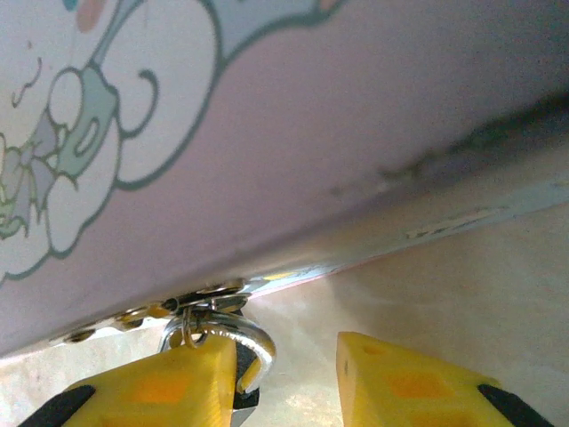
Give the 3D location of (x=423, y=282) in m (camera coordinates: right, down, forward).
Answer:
(0.035, 0.017, 0.089)

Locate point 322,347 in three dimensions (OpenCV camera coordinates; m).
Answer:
(0.011, 0.039, 0.104)

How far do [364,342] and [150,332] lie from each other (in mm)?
105

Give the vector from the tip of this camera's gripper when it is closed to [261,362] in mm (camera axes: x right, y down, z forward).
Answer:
(-7, 5, 3)

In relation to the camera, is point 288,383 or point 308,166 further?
point 288,383

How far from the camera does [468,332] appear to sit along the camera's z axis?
0.082 m

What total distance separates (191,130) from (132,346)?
0.153 metres

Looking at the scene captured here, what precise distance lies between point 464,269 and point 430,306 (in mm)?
12

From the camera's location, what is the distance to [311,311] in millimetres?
107

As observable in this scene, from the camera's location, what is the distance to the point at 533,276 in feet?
0.249

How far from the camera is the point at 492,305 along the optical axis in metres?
0.080

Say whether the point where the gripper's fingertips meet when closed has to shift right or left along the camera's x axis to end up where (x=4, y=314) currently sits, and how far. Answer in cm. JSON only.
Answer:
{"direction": "left", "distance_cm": 4.4}

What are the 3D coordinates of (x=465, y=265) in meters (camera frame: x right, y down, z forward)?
(0.044, 0.012, 0.084)

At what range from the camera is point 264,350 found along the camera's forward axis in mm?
92

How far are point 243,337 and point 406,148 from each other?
72 mm

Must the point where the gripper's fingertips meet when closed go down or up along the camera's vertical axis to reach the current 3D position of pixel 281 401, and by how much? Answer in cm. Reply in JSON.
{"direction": "down", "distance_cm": 2.3}

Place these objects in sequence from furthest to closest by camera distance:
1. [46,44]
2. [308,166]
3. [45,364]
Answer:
[45,364] → [46,44] → [308,166]

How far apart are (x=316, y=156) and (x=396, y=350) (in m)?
0.065

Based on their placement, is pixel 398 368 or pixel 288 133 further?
pixel 398 368

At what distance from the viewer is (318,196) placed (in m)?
0.029

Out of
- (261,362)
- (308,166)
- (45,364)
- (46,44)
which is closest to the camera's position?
(308,166)

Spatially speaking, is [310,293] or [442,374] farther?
[310,293]

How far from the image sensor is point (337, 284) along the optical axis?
0.103 metres

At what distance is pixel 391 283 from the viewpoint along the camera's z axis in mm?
94

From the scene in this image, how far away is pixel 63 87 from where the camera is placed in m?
0.048

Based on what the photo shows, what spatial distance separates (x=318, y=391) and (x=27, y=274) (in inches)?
3.30

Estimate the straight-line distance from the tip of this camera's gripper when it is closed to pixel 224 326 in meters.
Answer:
0.020
